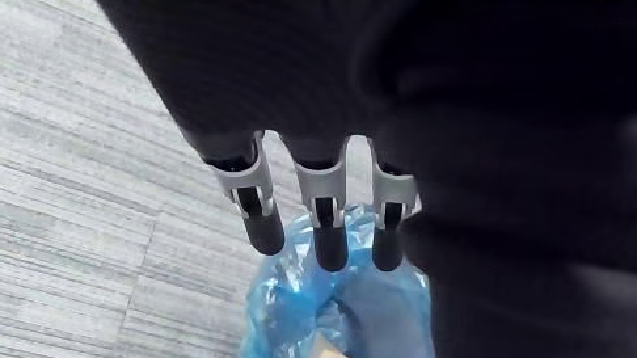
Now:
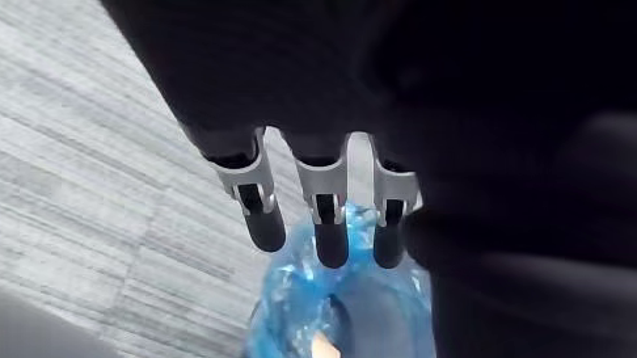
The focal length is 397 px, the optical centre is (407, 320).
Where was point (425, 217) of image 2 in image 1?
on the gripper
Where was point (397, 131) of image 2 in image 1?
on the gripper
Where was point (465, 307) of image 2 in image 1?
on the gripper
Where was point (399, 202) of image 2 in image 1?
on the gripper
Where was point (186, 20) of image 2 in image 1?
on the gripper
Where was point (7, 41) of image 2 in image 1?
out of view
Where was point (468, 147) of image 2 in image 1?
on the gripper
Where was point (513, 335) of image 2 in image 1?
on the gripper
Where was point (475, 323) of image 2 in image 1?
on the gripper
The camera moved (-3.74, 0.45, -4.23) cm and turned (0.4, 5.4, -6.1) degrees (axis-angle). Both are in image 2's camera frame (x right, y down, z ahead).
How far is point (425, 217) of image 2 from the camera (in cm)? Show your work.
In image 1: it moves with the camera, so can't triangulate
Estimated depth ≈ 5.8 cm
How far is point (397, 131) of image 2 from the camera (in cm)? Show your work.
In image 1: it moves with the camera, so can't triangulate
Estimated depth ≈ 5.5 cm
